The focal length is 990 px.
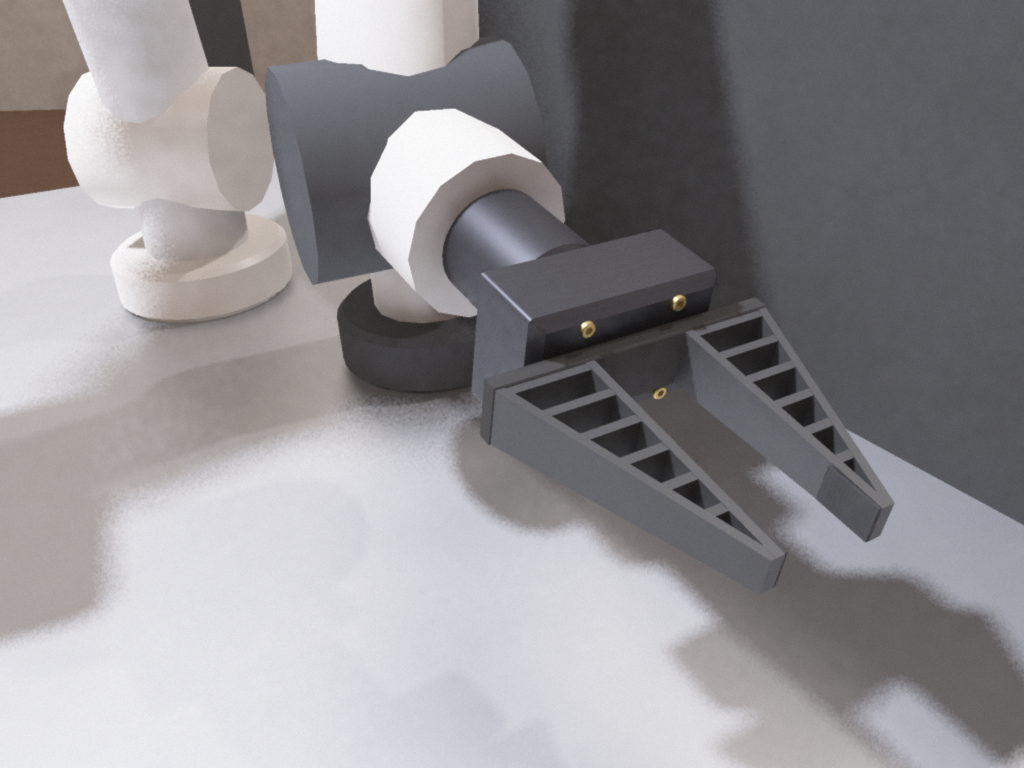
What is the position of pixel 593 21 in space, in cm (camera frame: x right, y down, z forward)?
(4.7, -21.0, 57.1)

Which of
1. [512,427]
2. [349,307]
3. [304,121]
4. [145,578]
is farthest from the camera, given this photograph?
[349,307]

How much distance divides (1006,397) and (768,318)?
6.69 inches

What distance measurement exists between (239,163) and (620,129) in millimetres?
247

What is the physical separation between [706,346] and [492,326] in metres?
0.065

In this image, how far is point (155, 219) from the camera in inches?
25.48

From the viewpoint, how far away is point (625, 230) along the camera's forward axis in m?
0.610

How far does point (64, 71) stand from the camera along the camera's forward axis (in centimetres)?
423.4

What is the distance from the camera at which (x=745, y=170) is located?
0.506m

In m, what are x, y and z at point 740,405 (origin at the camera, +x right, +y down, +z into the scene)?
(0.067, 0.006, 0.288)

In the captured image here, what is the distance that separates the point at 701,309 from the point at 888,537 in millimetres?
184

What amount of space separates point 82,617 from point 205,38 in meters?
2.059

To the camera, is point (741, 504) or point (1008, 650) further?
point (741, 504)

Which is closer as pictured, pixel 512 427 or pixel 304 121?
pixel 512 427

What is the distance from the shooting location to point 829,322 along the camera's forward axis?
49.1cm

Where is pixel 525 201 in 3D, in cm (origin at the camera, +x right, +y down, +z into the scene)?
(0.5, -6.3, 33.8)

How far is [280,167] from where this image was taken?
0.412 meters

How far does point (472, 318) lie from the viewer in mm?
560

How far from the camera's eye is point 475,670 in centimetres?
37.7

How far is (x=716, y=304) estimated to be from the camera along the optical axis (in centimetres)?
55.9

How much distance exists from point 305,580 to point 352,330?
176 millimetres

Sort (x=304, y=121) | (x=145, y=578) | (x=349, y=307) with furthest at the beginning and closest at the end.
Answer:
(x=349, y=307)
(x=145, y=578)
(x=304, y=121)

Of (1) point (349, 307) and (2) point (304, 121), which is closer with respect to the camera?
(2) point (304, 121)
